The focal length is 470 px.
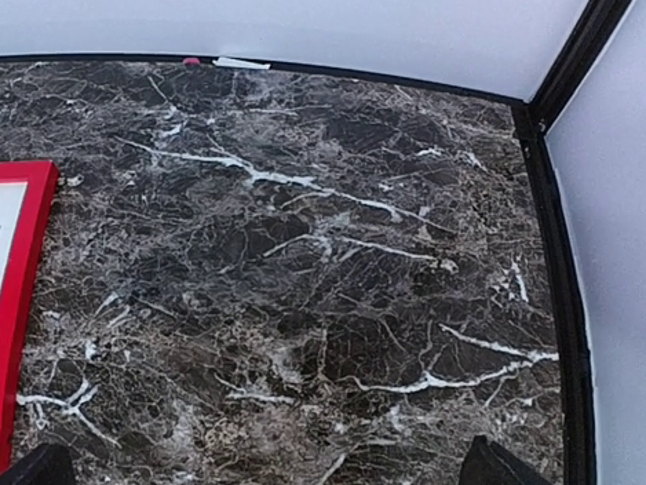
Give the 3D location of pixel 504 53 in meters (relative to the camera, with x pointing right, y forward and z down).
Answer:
(0.217, 0.495, -0.217)

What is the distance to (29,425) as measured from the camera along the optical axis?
0.289 metres

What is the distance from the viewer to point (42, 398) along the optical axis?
0.983 feet

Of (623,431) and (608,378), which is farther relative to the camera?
(608,378)

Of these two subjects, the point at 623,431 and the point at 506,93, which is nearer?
the point at 623,431

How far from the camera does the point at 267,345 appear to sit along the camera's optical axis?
349mm

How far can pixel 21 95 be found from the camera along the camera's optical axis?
433 mm

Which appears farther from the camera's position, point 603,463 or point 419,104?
point 419,104

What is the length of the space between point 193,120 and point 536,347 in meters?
0.383

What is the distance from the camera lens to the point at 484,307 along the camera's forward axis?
1.274 feet

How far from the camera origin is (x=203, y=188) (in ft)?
1.333

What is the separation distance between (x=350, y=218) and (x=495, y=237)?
0.457 feet

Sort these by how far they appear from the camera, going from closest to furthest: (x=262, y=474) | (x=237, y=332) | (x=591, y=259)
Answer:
1. (x=262, y=474)
2. (x=237, y=332)
3. (x=591, y=259)

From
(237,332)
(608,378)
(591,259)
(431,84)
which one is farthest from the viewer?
(431,84)

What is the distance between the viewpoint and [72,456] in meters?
0.285

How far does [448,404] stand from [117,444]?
250mm

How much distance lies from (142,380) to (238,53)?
37.5 centimetres

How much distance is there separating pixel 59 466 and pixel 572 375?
0.419 metres

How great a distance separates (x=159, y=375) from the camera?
0.325m

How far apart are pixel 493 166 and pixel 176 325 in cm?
34.4

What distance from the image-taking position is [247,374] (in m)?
0.336

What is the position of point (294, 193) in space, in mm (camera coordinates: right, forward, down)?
(-25, 416, -43)

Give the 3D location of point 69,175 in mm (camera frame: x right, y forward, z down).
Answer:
(-236, 394, -63)
